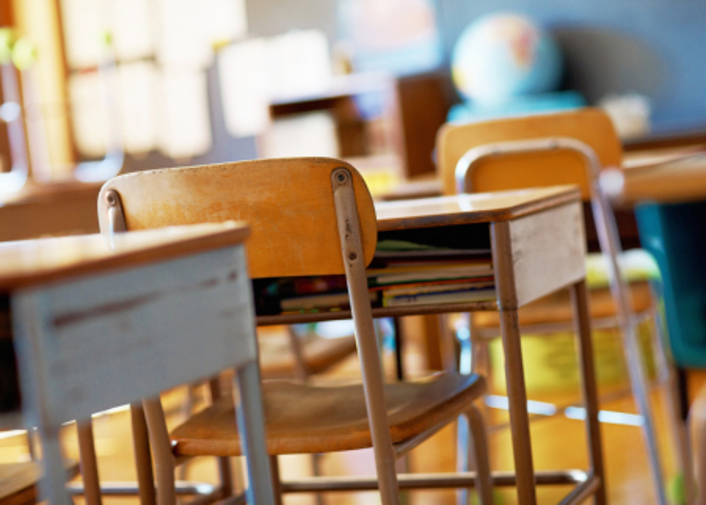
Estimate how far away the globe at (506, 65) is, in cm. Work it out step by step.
Edge pixels: (451, 63), (562, 63)
True span ≈ 35.7 cm
Apparent span = 562 - 451 = 111 px
Focal length ≈ 1930 px
Depth = focal length × true span / apparent span = 1930 × 35.7 / 111 = 620.7 cm
